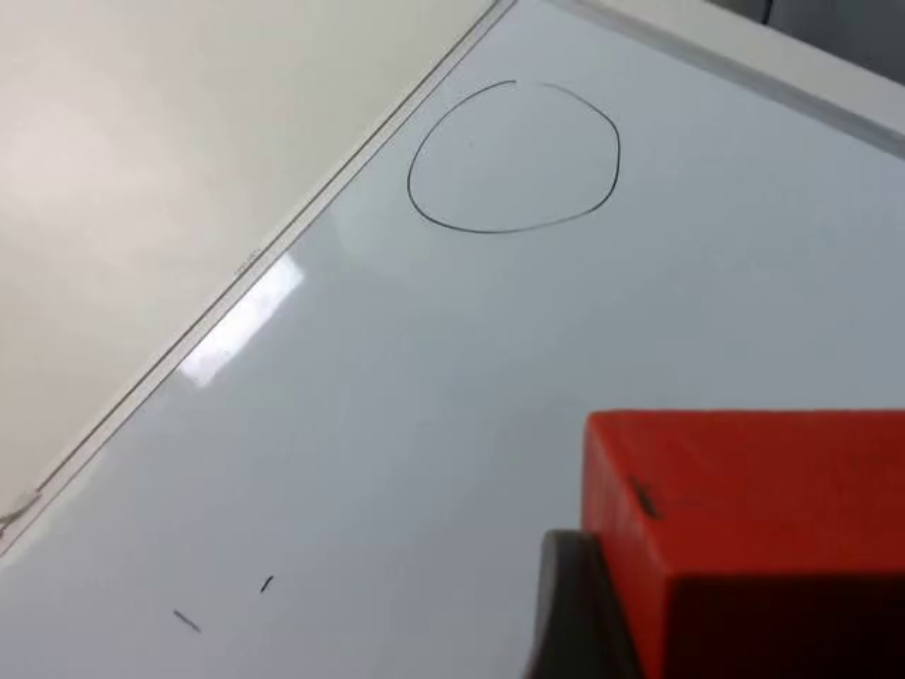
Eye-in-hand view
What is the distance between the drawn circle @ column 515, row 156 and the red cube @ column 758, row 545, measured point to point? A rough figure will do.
0.48 m

